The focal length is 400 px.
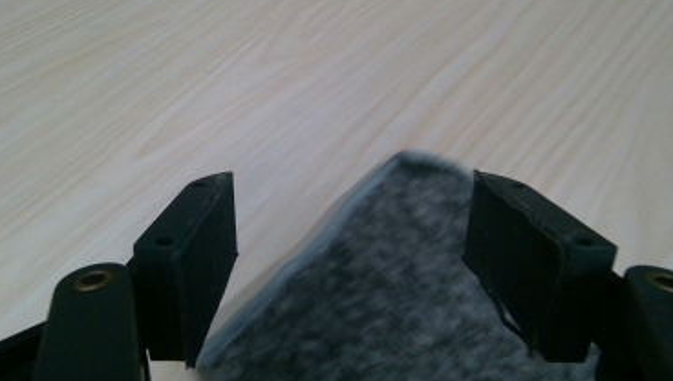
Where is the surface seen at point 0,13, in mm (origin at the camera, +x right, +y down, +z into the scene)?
(-170, -90, 191)

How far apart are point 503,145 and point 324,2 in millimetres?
121

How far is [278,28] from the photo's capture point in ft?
0.67

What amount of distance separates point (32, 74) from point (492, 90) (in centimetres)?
22.6

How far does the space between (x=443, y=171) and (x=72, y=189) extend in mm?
159

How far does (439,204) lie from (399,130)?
4.1cm

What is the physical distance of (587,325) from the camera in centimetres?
7.3

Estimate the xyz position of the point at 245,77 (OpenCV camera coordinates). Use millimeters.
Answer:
(-45, -55, 192)

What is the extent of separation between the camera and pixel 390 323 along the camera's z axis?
15.3cm

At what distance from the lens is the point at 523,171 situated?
0.19 metres

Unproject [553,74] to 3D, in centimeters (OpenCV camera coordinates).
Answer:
(11.5, -6.2, 21.3)

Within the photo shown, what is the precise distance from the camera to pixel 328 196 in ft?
0.57

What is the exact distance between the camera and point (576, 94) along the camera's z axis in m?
0.21

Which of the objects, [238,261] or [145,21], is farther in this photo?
[145,21]

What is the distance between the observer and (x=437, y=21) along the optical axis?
0.22 meters

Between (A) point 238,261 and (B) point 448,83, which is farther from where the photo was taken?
(B) point 448,83

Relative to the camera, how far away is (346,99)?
193 millimetres

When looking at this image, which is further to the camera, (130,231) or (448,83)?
(448,83)

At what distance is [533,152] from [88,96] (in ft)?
0.70

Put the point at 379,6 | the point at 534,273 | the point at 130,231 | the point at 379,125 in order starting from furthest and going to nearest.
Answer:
the point at 379,6
the point at 379,125
the point at 130,231
the point at 534,273

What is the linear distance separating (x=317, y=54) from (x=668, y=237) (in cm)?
18.4

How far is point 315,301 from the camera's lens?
5.98 inches

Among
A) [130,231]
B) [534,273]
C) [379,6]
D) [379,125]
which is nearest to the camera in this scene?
[534,273]
